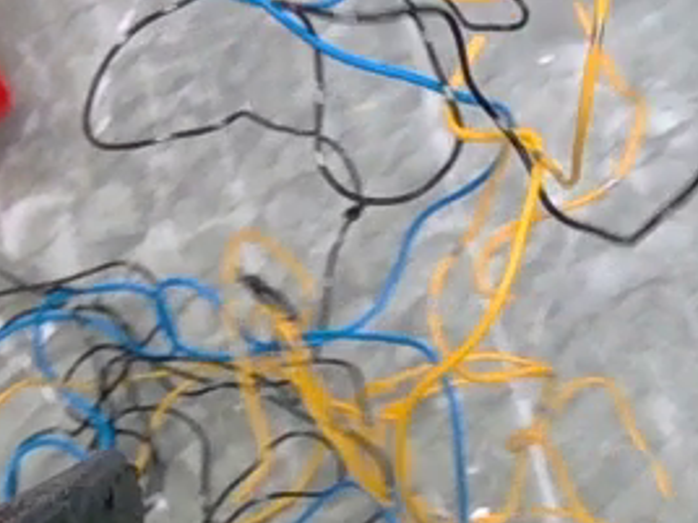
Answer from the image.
> For my depth test, please say which of point [42, 498] and point [332, 19] is the farther object.
Point [332, 19]
> What's the z-distance of point [613, 110] from the camera?
41.5 cm
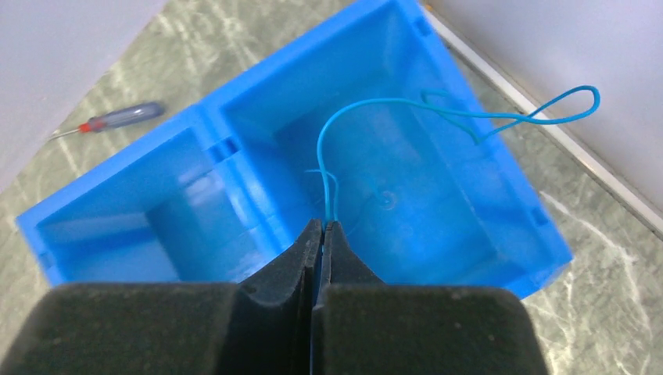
> For my depth test, please say which of point [104, 215] and point [211, 183] is the farther object.
Point [211, 183]
> What's the z-distance of point [579, 162] from the camera?
31.0 cm
